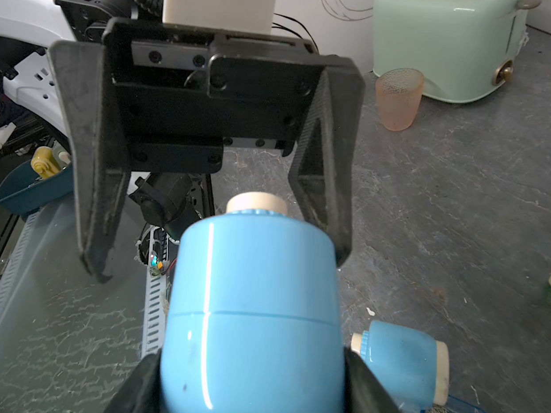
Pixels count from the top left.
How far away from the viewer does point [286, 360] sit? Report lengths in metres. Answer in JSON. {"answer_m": 0.074}
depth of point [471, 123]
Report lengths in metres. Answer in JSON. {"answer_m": 0.523}
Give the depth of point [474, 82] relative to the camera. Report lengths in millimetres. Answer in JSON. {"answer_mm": 506}
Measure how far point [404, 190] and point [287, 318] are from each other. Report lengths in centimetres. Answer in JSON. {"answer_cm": 44.9}
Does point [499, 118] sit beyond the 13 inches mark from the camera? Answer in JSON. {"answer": true}
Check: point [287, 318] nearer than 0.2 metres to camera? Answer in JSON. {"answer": true}
